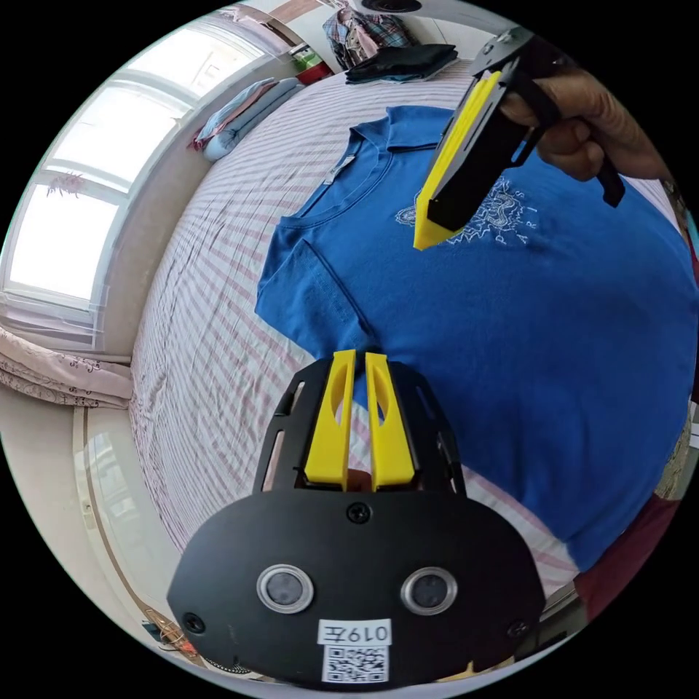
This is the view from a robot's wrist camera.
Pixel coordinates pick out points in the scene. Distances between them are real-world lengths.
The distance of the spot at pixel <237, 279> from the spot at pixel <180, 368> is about 26.1 inches.
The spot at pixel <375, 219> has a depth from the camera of 17.0 inches.
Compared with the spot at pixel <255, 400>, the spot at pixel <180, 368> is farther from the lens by 12.6 inches.
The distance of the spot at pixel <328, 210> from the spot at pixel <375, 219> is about 6.6 inches.
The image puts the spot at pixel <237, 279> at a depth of 28.2 inches.
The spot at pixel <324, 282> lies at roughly 18.4 inches from the camera.
